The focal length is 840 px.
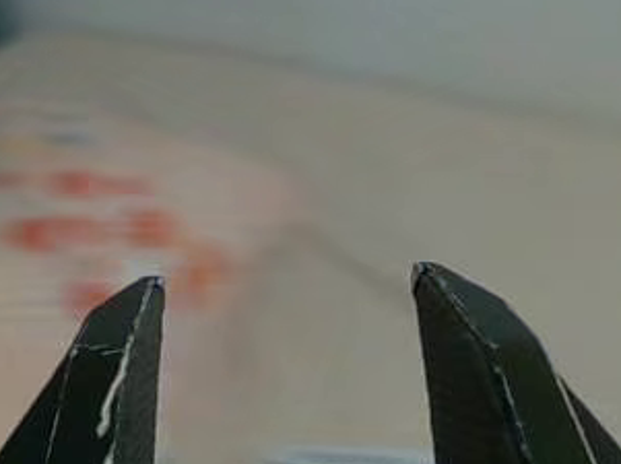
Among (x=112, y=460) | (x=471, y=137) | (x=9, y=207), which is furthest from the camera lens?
(x=471, y=137)

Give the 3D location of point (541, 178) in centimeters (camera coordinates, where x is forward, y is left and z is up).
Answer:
(89.1, -23.5, 5.7)

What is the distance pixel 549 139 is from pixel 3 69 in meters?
0.63

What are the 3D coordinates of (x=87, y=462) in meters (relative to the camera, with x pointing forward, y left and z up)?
(0.078, 0.021, -0.021)

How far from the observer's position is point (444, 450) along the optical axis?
0.333 ft

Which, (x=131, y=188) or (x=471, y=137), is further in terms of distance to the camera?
(x=471, y=137)

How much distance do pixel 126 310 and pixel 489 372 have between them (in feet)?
0.14

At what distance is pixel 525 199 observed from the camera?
863 mm

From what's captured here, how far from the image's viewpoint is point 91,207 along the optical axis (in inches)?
22.51

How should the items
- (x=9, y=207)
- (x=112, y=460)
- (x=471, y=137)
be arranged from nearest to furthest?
(x=112, y=460) < (x=9, y=207) < (x=471, y=137)

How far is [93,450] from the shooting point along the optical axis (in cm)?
7.9

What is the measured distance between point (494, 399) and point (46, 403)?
4.5cm

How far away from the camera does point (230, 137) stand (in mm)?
887

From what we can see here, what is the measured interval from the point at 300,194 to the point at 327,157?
0.07 metres

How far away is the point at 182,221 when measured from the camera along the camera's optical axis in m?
0.62

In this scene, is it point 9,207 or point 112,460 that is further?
point 9,207

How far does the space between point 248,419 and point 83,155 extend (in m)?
0.23

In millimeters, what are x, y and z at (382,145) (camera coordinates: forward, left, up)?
(908, -75, 93)

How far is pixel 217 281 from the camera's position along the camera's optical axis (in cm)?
64.7

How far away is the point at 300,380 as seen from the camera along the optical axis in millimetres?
647

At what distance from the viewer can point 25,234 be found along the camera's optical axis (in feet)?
1.71
